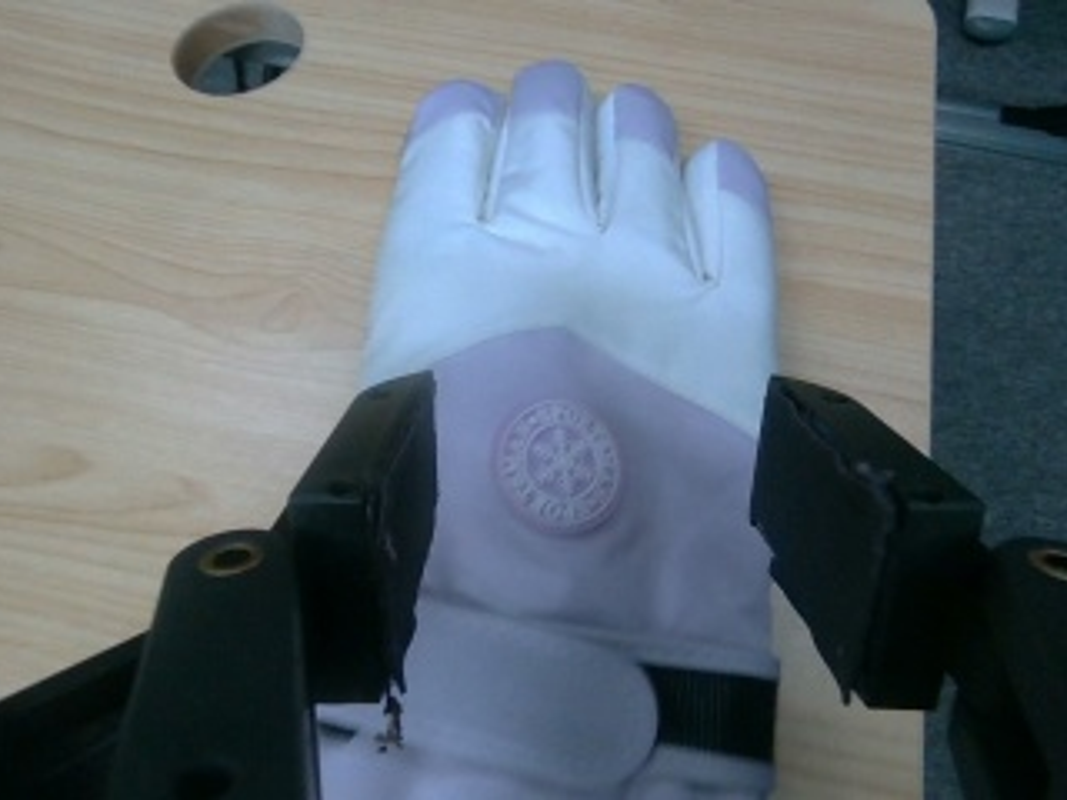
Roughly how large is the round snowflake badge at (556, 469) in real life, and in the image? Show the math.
Actual span ≈ 2.7 cm
Edges: (556, 401), (556, 528)
Apparent span = 528 - 401 = 127 px
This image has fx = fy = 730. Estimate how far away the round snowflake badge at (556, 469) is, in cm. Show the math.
Distance from the camera = focal length · actual span / apparent span = 730 · 2.7 / 127 = 15.5 cm
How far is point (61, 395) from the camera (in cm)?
21.2
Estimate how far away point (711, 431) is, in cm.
16.6
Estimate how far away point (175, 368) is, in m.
0.214
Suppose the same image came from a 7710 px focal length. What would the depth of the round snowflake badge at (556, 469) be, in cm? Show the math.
Distance from the camera = focal length · actual span / apparent span = 7710 · 2.7 / 127 = 163.9 cm
